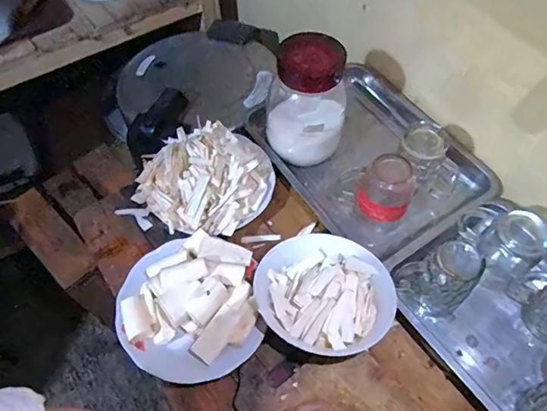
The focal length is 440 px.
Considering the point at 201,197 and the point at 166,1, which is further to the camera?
the point at 166,1

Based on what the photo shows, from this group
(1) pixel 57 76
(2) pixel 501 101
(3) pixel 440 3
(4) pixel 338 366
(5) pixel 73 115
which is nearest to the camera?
(4) pixel 338 366

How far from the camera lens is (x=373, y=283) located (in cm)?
62.1

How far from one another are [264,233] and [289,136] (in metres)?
0.172

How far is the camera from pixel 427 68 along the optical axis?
779mm

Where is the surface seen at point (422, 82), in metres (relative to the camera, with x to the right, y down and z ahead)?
(0.267, -0.221, 0.798)

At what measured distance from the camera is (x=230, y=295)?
2.047 feet

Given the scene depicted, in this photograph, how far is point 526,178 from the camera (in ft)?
2.255

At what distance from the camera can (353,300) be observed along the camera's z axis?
1.926 feet

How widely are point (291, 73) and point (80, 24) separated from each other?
679mm

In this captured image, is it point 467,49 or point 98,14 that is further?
point 98,14

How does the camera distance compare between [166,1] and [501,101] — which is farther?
[166,1]

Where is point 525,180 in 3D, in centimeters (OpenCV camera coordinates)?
(39.2, -3.8, 69.2)

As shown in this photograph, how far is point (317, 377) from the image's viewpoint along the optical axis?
591 mm

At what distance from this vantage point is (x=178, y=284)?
2.004 ft

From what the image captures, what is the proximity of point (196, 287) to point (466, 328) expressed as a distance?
0.388 m

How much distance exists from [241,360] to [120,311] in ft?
0.581

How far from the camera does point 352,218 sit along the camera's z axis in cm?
75.8

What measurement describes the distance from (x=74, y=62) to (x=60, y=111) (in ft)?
0.621

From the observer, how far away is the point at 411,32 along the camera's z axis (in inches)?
31.31

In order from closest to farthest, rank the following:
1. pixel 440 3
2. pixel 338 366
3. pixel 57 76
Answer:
pixel 338 366 → pixel 440 3 → pixel 57 76

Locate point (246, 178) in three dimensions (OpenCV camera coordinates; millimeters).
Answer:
(-43, -43, 703)

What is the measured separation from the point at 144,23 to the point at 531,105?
940 millimetres
